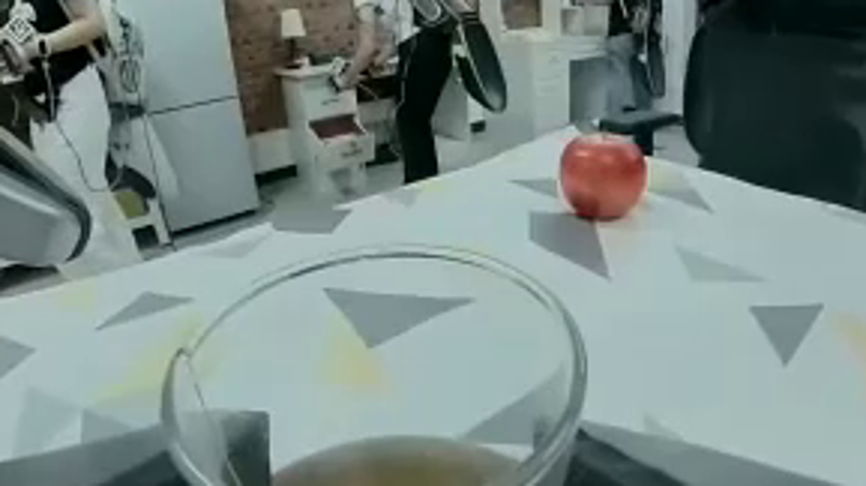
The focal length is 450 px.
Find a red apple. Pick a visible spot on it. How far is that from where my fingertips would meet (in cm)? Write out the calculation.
Where the fingertips would meet: pixel (373, 415), depth ≈ 10.7 cm
Red apple: pixel (606, 169), depth ≈ 37.1 cm
Ahead = object depth - fingertip depth = 37.1 - 10.7 = 26.4 cm
Right of the fingertips ≈ 18.3 cm
Down from the fingertips ≈ -8.0 cm
Total distance = √(ahead² + right² + down²) = √(26.4² + 18.3² + (-8.0)²) = 33.1 cm
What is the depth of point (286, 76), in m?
2.81
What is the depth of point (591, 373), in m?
0.23
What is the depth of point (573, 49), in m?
3.35
